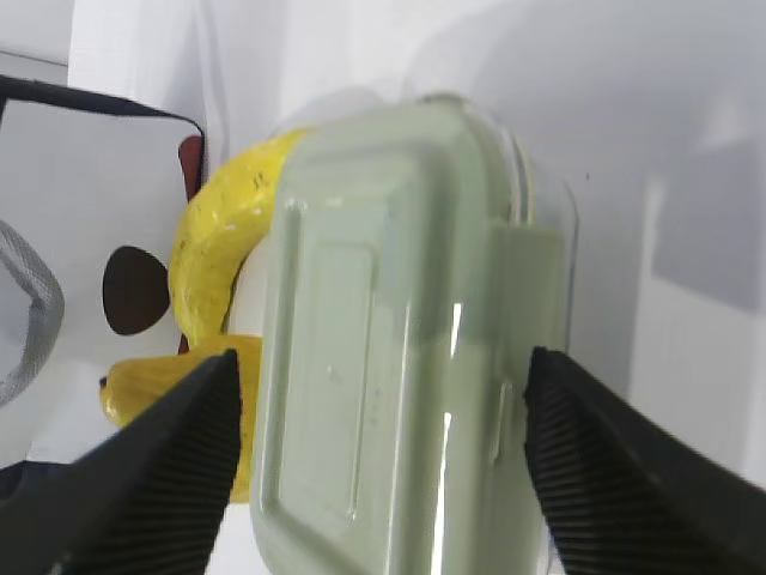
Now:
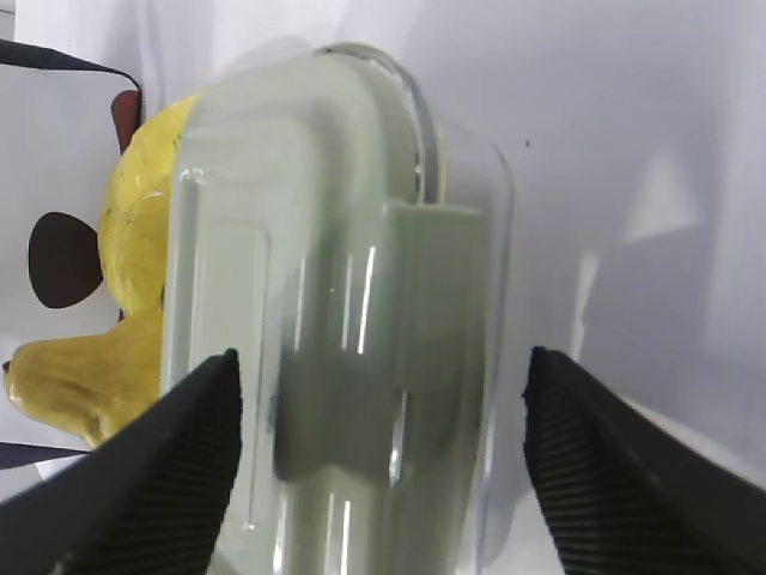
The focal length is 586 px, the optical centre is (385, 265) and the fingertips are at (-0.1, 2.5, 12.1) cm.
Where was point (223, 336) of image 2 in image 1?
[326, 349]
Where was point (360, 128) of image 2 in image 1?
[464, 162]
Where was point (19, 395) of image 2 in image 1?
[115, 408]
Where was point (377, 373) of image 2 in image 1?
[478, 367]
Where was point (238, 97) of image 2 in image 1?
[342, 138]
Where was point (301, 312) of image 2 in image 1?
[409, 319]
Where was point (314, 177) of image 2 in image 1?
[423, 202]
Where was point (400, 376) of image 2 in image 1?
[498, 369]
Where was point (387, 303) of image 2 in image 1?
[487, 305]
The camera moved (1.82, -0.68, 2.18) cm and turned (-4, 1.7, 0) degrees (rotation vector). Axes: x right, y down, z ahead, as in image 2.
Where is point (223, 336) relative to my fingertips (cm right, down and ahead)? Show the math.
In image 1: (326, 349)
Lens distortion: small
Without the rotation = (326, 349) rotated by (4, -1.7, 0) degrees = (309, 308)
Shift in x = 309 − 223 = 86 px
Pixels from centre = 309 − 385 = -76 px
Depth = (focal length × move right − pixels from centre × move ahead) / shift = (586 × 1.82 − (-76) × 2.18) / 86 = (1066.52 − (-165.68)) / 86 = 1232.2 / 86 = 14.3 cm
Right of the camera = (x − centre x) × depth / focal length = (223 − 385) × 14.3 / 586 = -4.0 cm
Down from the camera = (y − centre y) × depth / focal length = (336 − 265) × 14.3 / 586 = 1.7 cm
From the fingertips = (right, down, depth) − fingertips = (-4.0, 1.7, 14.3) − (-0.1, 2.5, 12.1) = (-3.9, -0.8, 2.2) cm
Between the fingers? no
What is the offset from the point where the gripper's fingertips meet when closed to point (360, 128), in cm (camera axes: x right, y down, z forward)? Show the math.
In image 1: (464, 162)
Lens distortion: small
Without the rotation = (464, 162) rotated by (4, -1.7, 0) degrees = (447, 120)
Shift in x = 447 − 360 = 87 px
Pixels from centre = 447 − 385 = 62 px
Depth = (focal length × move right − pixels from centre × move ahead) / shift = (586 × 1.82 − 62 × 2.18) / 87 = (1066.52 − 135.16) / 87 = 931.36 / 87 = 10.7 cm
Right of the camera = (x − centre x) × depth / focal length = (360 − 385) × 10.7 / 586 = -0.5 cm
Down from the camera = (y − centre y) × depth / focal length = (128 − 265) × 10.7 / 586 = -2.5 cm
From the fingertips = (right, down, depth) − fingertips = (-0.5, -2.5, 10.7) − (-0.1, 2.5, 12.1) = (-0.4, -5.0, -1.4) cm
Between the fingers? no
